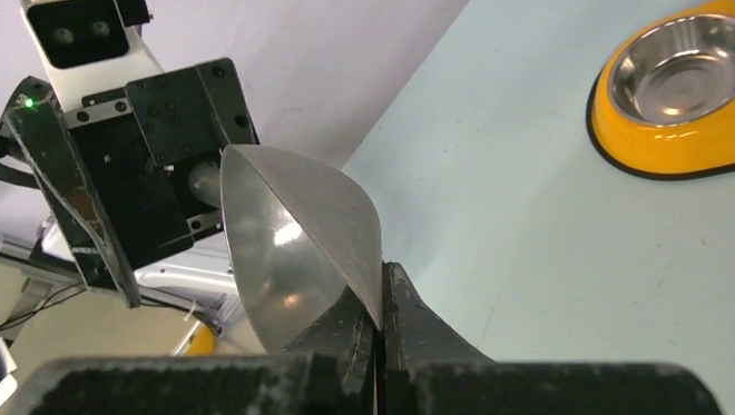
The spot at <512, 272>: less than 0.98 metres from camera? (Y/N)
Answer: Y
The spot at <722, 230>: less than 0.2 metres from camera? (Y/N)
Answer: N
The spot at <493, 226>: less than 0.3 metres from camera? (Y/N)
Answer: N
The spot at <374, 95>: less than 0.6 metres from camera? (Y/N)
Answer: N
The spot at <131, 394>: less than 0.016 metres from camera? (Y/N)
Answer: N
